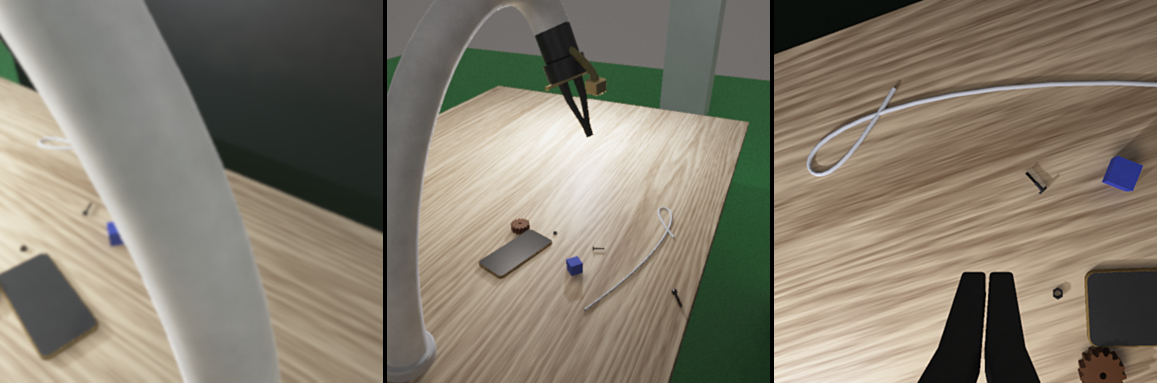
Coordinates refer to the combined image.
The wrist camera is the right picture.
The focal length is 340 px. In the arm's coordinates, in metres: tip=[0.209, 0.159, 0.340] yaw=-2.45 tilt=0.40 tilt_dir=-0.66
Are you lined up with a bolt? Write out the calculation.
Bolt: pixel (1036, 183)
Spot straight below the gripper: (1021, 221)
Gap right in the picture ≈ 0.016 m
Gap up in the picture ≈ 0.038 m
Picture right, in the arm's axes = (cos(yaw), sin(yaw)) = (cos(-2.45), sin(-2.45)) = (-0.770, -0.638)
Picture up, in the arm's axes = (-sin(yaw), cos(yaw)) = (0.638, -0.770)
Move = gap right × picture right + gap up × picture up = 0.016 × (-0.770, -0.638) + 0.038 × (0.638, -0.770) = (0.012, -0.039) m
New position = tip + move = (0.209, 0.159) + (0.012, -0.039) = (0.221, 0.120) m
Length of the move = √(0.012² + (-0.039)²) = 0.041 m
Lined up (within 0.02 m)? 0.041 ≥ 0.02, so no
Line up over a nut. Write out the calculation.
Nut: pixel (1057, 290)
Spot straight below the gripper: (1021, 221)
Gap right in the picture ≈ 0.037 m
Gap up in the picture ≈ -0.068 m
Picture right, in the arm's axes = (cos(yaw), sin(yaw)) = (cos(-2.45), sin(-2.45)) = (-0.770, -0.638)
Picture up, in the arm's axes = (-sin(yaw), cos(yaw)) = (0.638, -0.770)
Move = gap right × picture right + gap up × picture up = 0.037 × (-0.770, -0.638) + (-0.068) × (0.638, -0.770) = (-0.072, 0.029) m
New position = tip + move = (0.209, 0.159) + (-0.072, 0.029) = (0.137, 0.188) m
Length of the move = √((-0.072)² + 0.029²) = 0.078 m
Lined up before moving (within 0.02 m)? 0.078 ≥ 0.02, so no
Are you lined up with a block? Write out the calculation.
Block: pixel (1122, 174)
Spot straight below the gripper: (1021, 221)
Gap right in the picture ≈ 0.095 m
Gap up in the picture ≈ 0.047 m
Picture right, in the arm's axes = (cos(yaw), sin(yaw)) = (cos(-2.45), sin(-2.45)) = (-0.770, -0.638)
Picture up, in the arm's axes = (-sin(yaw), cos(yaw)) = (0.638, -0.770)
Move = gap right × picture right + gap up × picture up = 0.095 × (-0.770, -0.638) + 0.047 × (0.638, -0.770) = (-0.043, -0.097) m
New position = tip + move = (0.209, 0.159) + (-0.043, -0.097) = (0.166, 0.062) m
Length of the move = √((-0.043)² + (-0.097)²) = 0.106 m
Lined up (within 0.02 m)? 0.106 ≥ 0.02, so no
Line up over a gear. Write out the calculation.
Gear: pixel (1101, 366)
Spot straight below the gripper: (1021, 221)
Gap right in the picture ≈ 0.078 m
Gap up in the picture ≈ -0.136 m
Picture right, in the arm's axes = (cos(yaw), sin(yaw)) = (cos(-2.45), sin(-2.45)) = (-0.770, -0.638)
Picture up, in the arm's axes = (-sin(yaw), cos(yaw)) = (0.638, -0.770)
Move = gap right × picture right + gap up × picture up = 0.078 × (-0.770, -0.638) + (-0.136) × (0.638, -0.770) = (-0.147, 0.055) m
New position = tip + move = (0.209, 0.159) + (-0.147, 0.055) = (0.062, 0.214) m
Length of the move = √((-0.147)² + 0.055²) = 0.157 m
Lined up before moving (within 0.02 m)? 0.157 ≥ 0.02, so no
